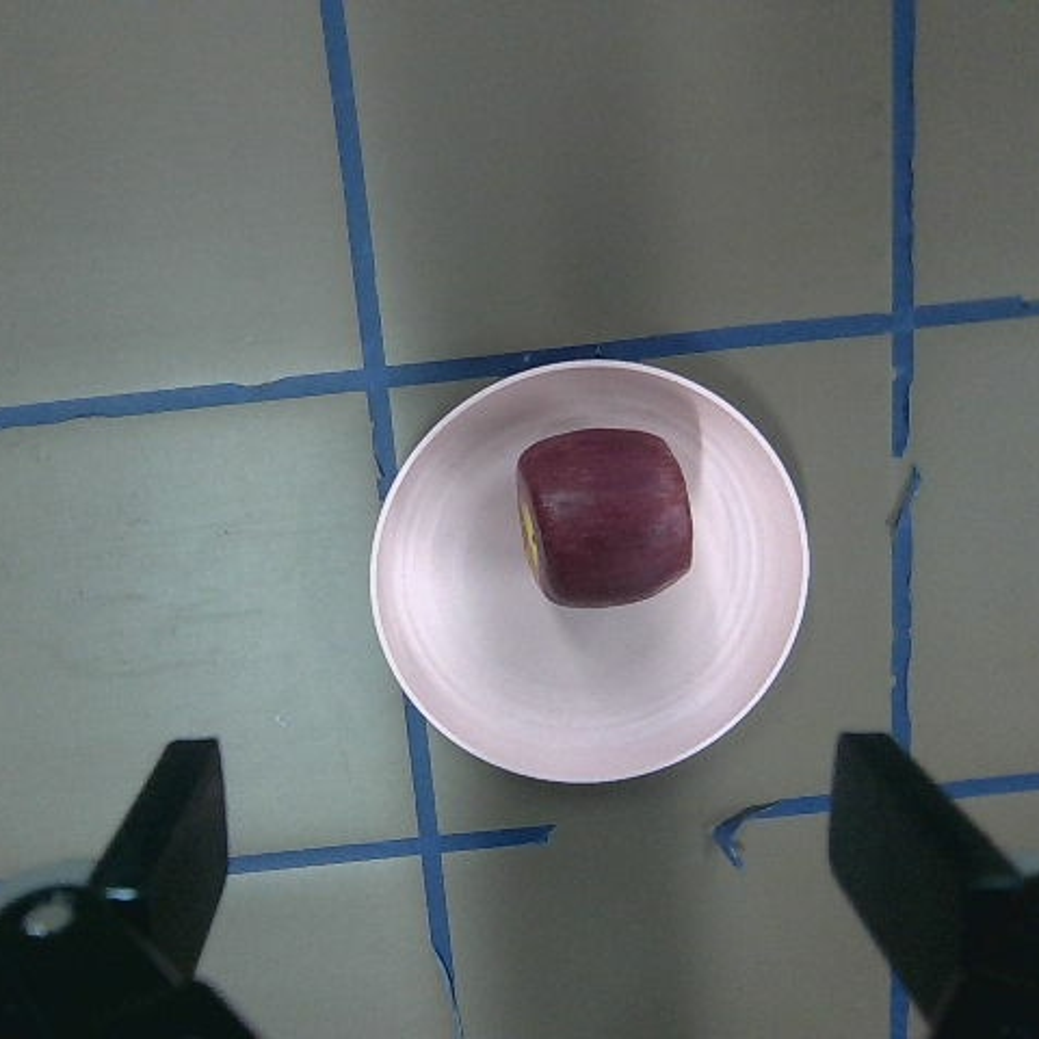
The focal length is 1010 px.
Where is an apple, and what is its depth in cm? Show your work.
Position in the image: (600, 492)
Edge pixels: (593, 430), (618, 605)
Span in the image = √((618 - 593)² + (605 - 430)²) = 177 px
Actual span ≈ 7.3 cm
Distance from the camera = focal length · actual span / span in the image = 1010 · 7.3 / 177 = 41.7 cm
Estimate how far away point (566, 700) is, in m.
0.493
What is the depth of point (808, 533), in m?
0.483
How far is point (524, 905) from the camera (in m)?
0.527
